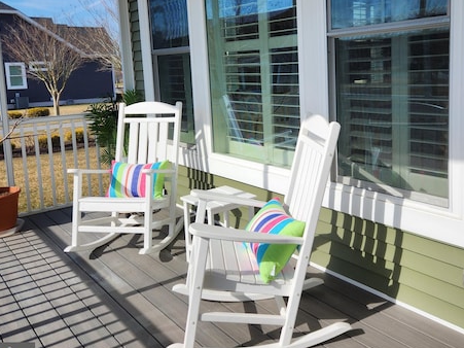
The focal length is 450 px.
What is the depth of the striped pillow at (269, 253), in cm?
205.3
